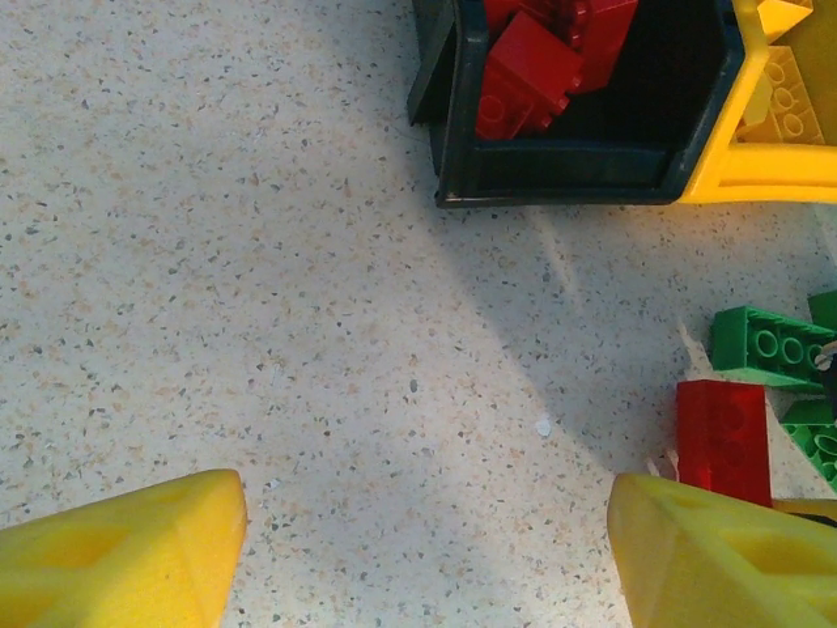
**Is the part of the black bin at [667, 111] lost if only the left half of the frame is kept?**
yes

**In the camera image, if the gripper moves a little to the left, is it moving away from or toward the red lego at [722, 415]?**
away from

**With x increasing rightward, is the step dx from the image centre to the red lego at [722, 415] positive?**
yes

